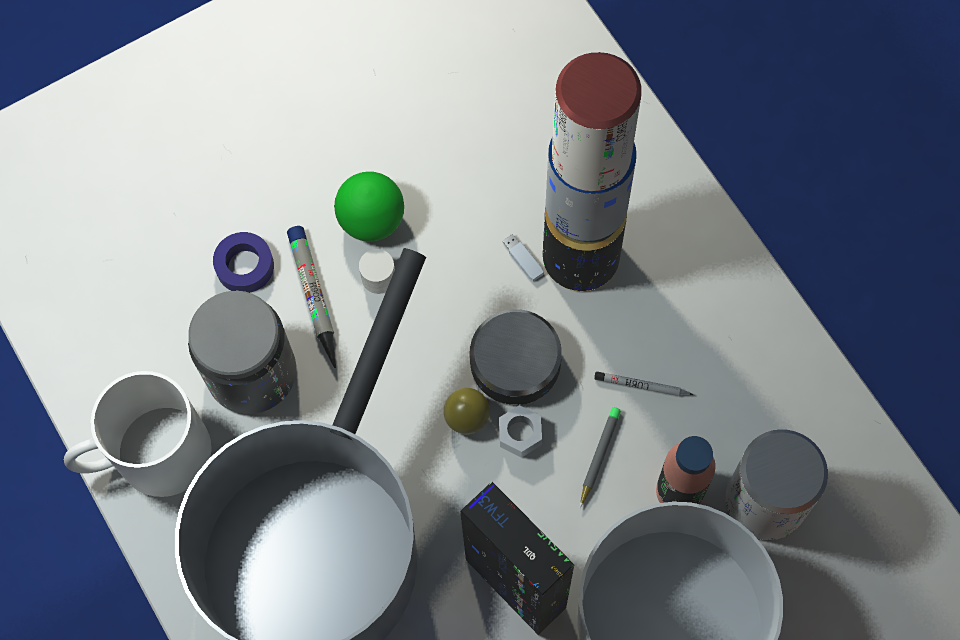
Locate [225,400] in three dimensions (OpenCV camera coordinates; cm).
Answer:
(-23.2, 7.3, 148.7)

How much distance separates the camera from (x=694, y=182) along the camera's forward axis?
1.60 m

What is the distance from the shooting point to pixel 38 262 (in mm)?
1578

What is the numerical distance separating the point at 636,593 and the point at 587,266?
0.30 meters

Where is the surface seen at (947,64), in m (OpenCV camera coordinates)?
(0.753, -0.412, 2.630)

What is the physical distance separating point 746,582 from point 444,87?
22.46 inches

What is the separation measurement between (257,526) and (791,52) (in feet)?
4.90

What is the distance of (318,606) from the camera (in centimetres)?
145.5

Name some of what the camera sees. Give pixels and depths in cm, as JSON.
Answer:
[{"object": "mug", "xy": [146, 434], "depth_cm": 151.2}, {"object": "ball", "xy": [466, 411], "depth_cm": 147.6}]

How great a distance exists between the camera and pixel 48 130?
1627mm

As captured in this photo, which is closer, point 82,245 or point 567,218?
point 567,218

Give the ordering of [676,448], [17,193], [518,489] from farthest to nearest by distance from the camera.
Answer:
[17,193] > [518,489] > [676,448]

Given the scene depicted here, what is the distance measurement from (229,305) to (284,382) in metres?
0.10

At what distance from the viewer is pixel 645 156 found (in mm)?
1607

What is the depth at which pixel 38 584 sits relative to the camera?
2362mm

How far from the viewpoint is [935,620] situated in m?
1.45

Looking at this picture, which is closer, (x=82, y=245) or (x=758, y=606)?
(x=758, y=606)

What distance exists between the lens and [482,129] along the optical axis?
162.0 cm
